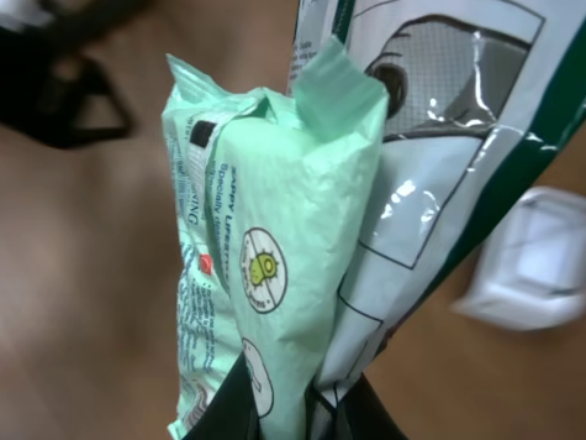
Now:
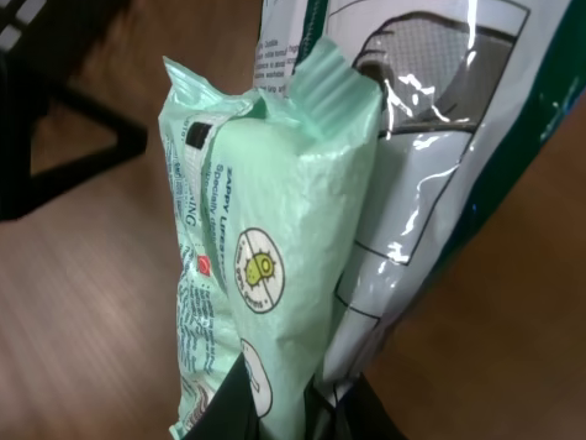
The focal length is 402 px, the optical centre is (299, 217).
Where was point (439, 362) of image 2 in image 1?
hidden
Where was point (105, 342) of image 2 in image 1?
[36, 281]
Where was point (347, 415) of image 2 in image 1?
on the gripper
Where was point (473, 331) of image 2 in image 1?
hidden
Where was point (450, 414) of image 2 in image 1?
hidden
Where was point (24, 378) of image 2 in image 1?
out of view
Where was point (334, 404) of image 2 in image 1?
on the gripper
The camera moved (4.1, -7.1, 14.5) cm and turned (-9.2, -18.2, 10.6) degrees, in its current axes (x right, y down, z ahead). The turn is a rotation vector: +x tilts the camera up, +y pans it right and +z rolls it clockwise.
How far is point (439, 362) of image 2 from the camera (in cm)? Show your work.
Same point in image 1: hidden, so can't triangulate
Depth ≈ 25.1 cm
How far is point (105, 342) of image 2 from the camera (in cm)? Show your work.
Same point in image 1: (36, 281)
Lens distortion: small
Without the rotation = (36, 281) rotated by (9.2, 18.2, -10.6) degrees = (202, 241)
Disparity in y = 241 - 342 = -101 px
Pixels from centre = 241 - 217 = 24 px
Depth = (focal length × move down - pixels from centre × move ahead) / disparity = (402 × (-7.1) - 24 × 14.5) / (-101) = (-2854.2 - 348) / (-101) = -3202.2 / (-101) = 31.7 cm
